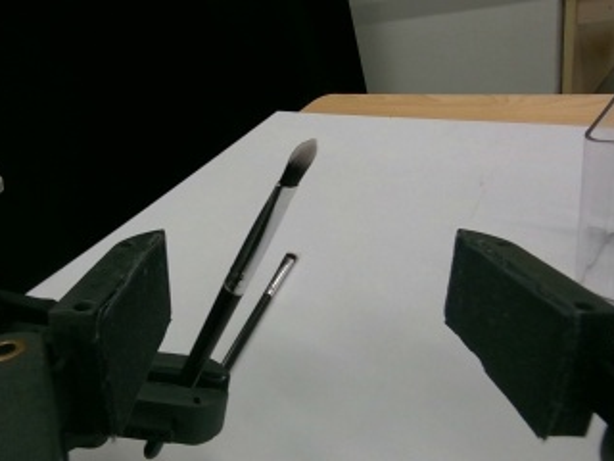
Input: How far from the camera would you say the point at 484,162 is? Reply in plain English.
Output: The point at 484,162 sits 37.5 centimeters from the camera.
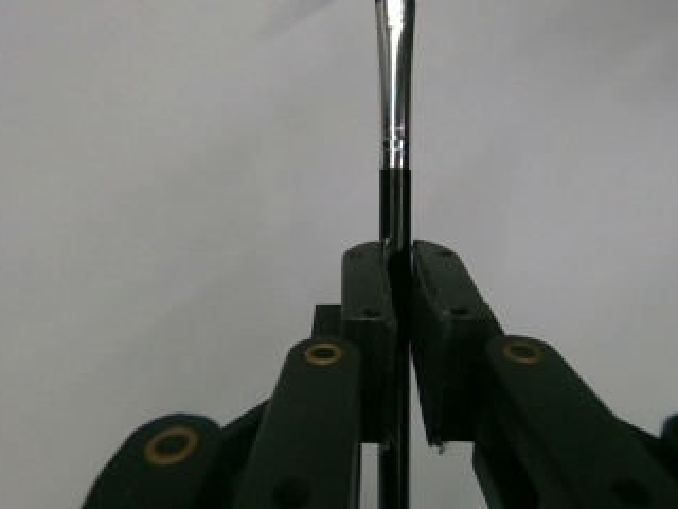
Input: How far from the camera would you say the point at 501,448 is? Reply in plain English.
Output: The point at 501,448 sits 6.7 centimeters from the camera.
